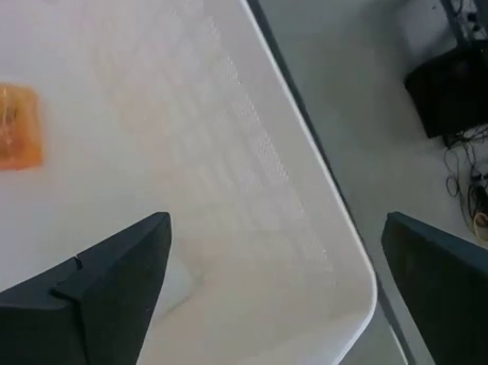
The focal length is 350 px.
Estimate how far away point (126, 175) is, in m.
0.336
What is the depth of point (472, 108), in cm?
209.4
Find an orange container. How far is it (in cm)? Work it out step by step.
Location: (6, 102)
Edges: (5, 83), (12, 169)
Size in pixels = √((12 - 5)² + (169 - 83)²) = 86 px
Actual size ≈ 7.2 cm
Distance = focal length · actual size / size in pixels = 350 · 7.2 / 86 = 29.3 cm
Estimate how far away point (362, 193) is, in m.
1.859
